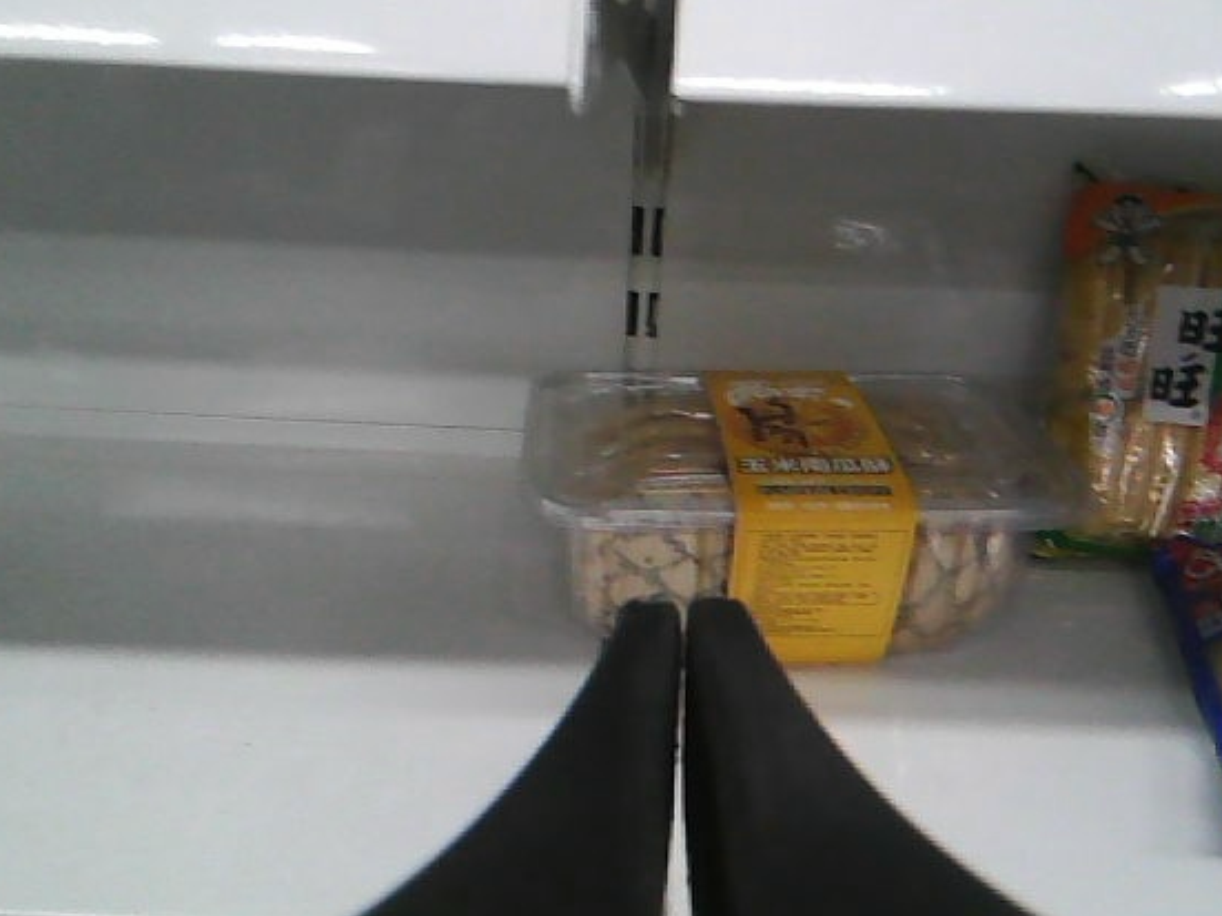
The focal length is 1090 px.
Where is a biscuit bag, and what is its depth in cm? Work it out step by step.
Location: (1165, 409)
Endpoints: (1170, 535), (1201, 193)
Apparent size = sqrt((1201 - 1170)^2 + (535 - 193)^2) = 343 px
True size: about 17.6 cm
Distance = focal length * true size / apparent size = 1090 * 17.6 / 343 = 55.9 cm
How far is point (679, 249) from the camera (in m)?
0.617
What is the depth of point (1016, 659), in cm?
49.8
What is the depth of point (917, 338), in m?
0.634
